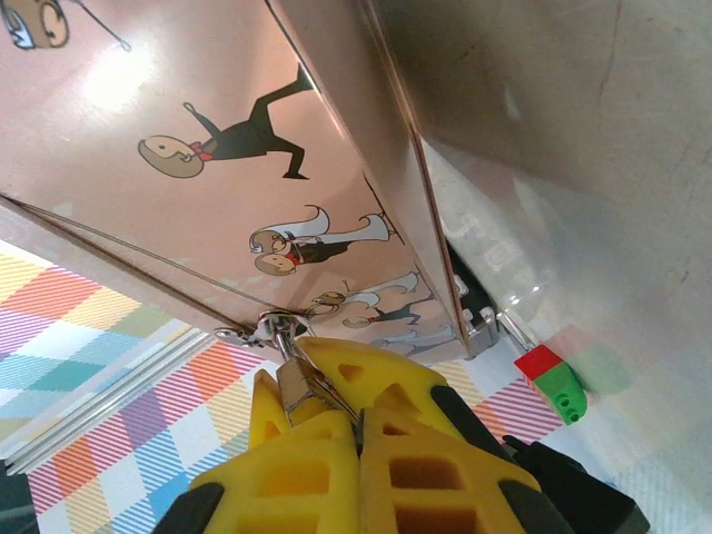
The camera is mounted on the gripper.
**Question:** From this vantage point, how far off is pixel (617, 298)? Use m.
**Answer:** about 0.194 m

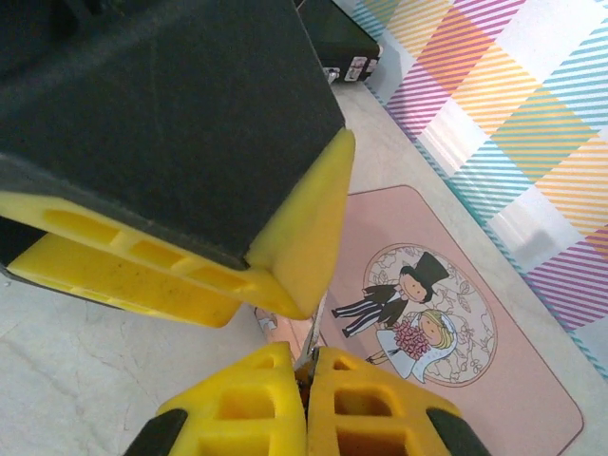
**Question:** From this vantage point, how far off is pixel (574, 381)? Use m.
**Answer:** about 0.414 m

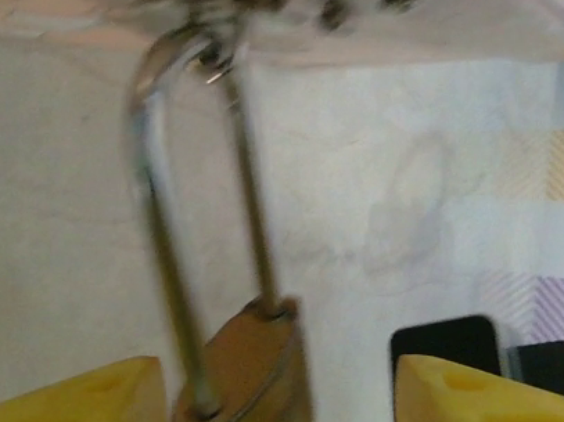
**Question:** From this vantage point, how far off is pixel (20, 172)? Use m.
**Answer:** about 0.103 m

